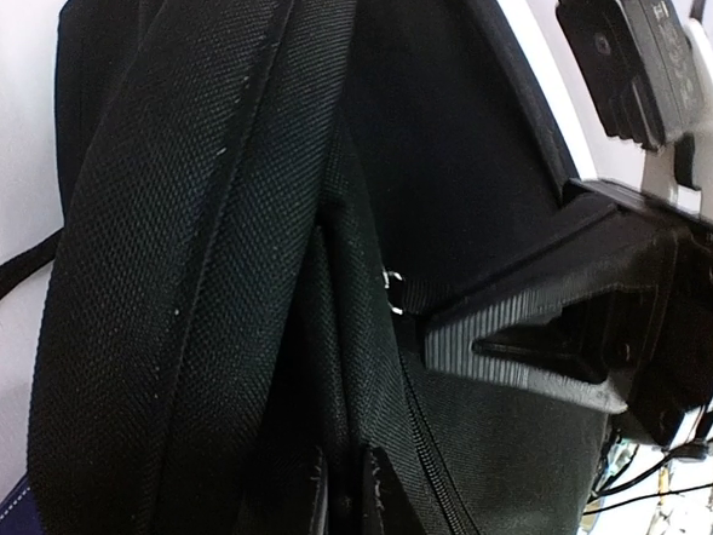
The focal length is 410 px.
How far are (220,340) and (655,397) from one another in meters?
0.132

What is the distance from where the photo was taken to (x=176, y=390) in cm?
6.6

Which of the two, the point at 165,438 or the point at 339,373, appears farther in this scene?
the point at 339,373

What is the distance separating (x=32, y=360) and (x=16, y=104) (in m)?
0.101

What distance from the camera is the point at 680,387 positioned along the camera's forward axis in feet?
0.326

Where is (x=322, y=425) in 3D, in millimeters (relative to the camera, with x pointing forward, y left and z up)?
(85, 7, -34)

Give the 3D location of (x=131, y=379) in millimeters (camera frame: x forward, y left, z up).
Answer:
(62, 38, -19)

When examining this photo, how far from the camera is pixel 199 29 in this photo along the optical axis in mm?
70

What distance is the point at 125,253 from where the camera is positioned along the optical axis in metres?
0.063

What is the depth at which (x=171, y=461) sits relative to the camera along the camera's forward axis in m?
0.065

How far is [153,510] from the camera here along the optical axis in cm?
6.2

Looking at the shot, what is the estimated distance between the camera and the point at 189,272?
0.068 meters

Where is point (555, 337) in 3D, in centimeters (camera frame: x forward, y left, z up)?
(13.9, -7.3, -2.6)

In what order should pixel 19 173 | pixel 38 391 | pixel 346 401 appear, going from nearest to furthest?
pixel 38 391
pixel 346 401
pixel 19 173

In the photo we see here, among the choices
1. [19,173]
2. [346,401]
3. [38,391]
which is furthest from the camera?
[19,173]

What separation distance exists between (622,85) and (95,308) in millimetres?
147

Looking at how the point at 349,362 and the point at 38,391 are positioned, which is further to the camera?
the point at 349,362

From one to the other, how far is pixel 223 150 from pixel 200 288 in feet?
0.082

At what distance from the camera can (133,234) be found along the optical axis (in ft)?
0.208

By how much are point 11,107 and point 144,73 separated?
10.9cm

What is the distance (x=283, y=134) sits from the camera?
0.077 metres

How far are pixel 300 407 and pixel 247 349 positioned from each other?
0.020 metres

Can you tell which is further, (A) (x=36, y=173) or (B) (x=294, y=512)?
(A) (x=36, y=173)
